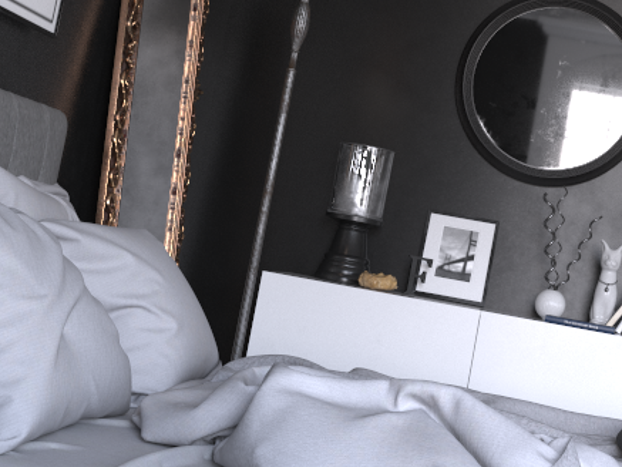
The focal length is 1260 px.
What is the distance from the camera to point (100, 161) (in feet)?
15.6

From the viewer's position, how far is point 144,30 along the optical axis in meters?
4.75

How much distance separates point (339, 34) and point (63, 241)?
123 inches

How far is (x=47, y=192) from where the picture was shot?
3.57 meters

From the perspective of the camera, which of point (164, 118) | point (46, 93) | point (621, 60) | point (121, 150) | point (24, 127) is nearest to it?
point (24, 127)

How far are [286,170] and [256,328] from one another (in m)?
0.97

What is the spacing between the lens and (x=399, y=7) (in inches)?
234

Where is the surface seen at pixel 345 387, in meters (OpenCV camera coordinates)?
(0.07, 0.29, 2.43)

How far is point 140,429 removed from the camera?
278cm

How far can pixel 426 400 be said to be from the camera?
2436mm

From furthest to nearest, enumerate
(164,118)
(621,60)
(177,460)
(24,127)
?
(621,60), (164,118), (24,127), (177,460)

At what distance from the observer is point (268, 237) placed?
6.01 metres

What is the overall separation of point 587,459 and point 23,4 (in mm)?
2216

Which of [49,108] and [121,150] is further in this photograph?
[121,150]

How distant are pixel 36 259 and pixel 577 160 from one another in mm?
3684

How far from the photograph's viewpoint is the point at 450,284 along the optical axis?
5761 mm

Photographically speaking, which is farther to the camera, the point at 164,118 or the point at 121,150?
the point at 164,118

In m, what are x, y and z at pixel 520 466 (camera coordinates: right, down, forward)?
(0.36, 0.40, 2.20)

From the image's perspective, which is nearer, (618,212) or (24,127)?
(24,127)

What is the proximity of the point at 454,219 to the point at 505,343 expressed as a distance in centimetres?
86

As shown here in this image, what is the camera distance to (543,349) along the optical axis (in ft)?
16.8

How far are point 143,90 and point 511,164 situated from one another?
6.04 feet

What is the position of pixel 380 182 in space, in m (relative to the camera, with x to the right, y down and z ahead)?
(0.31, -0.23, 5.68)
